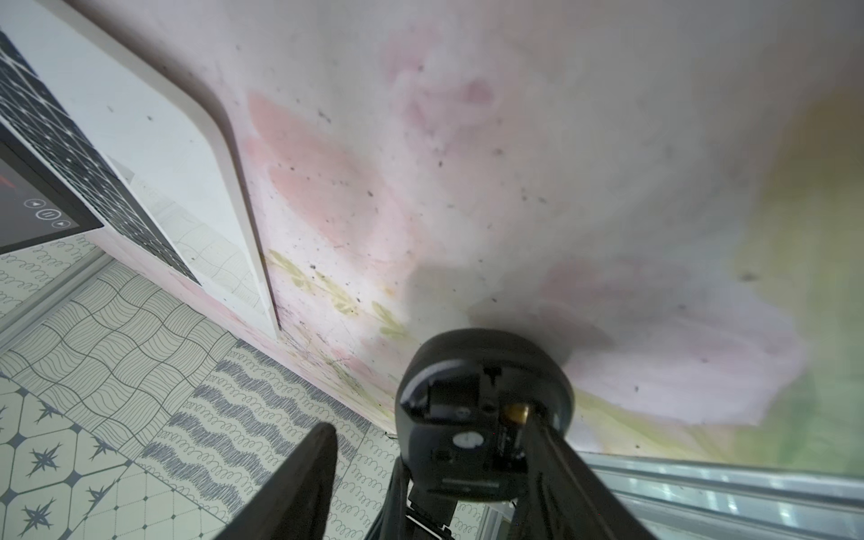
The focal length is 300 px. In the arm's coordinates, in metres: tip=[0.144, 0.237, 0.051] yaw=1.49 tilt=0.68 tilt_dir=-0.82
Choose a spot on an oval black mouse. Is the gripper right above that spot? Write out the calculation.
Oval black mouse: at (486, 374)
Going straight down, the gripper lands at: (439, 415)
Error right in the picture: about 0.008 m
Error up in the picture: about 0.013 m
Picture right, in the arm's axes = (cos(yaw), sin(yaw)) = (cos(1.49), sin(1.49)) = (0.081, 0.997)
Picture up, in the arm's axes = (-sin(yaw), cos(yaw)) = (-0.997, 0.081)
Move = error right * picture right + error up * picture up = 0.008 * (0.081, 0.997) + 0.013 * (-0.997, 0.081) = (-0.012, 0.009) m
New position = tip + move = (0.144, 0.237) + (-0.012, 0.009) = (0.132, 0.246) m
Distance to move = sqrt((-0.012)^2 + 0.009^2) = 0.015 m
Lined up (within 0.02 m)? 0.015 < 0.02, so yes
